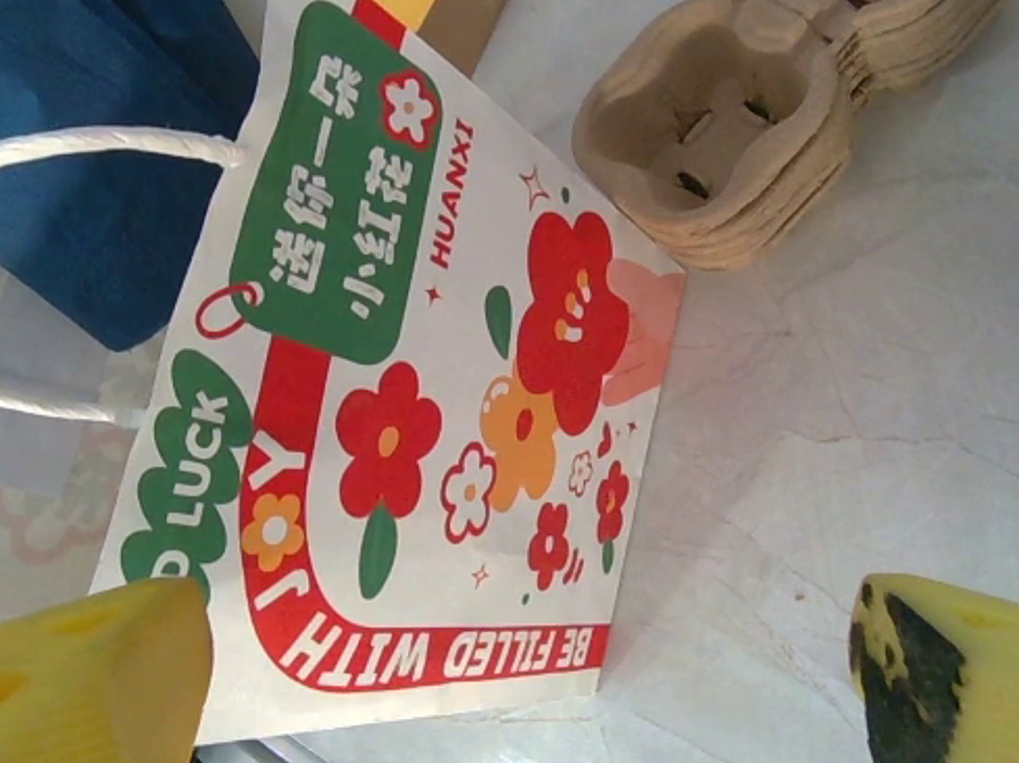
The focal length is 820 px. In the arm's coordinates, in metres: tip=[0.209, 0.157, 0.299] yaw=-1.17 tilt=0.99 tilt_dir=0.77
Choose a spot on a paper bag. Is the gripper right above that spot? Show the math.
Paper bag: at (421, 411)
Spot straight below the gripper: (885, 660)
Offset right in the image ≈ -0.098 m
Offset up in the image ≈ 0.070 m
Image right, in the arm's axes = (cos(yaw), sin(yaw)) = (cos(-1.17), sin(-1.17)) = (0.390, -0.921)
Image up, in the arm's axes = (-sin(yaw), cos(yaw)) = (0.921, 0.390)
Move = offset right × image right + offset up × image up = -0.098 × (0.390, -0.921) + 0.070 × (0.921, 0.390) = (0.026, 0.118) m
Goal = tip + move = (0.209, 0.157) + (0.026, 0.118) = (0.235, 0.275) m
Length of the move = √(0.026² + 0.118²) = 0.121 m
Lined up (within 0.02 m)? 0.121 ≥ 0.02, so no
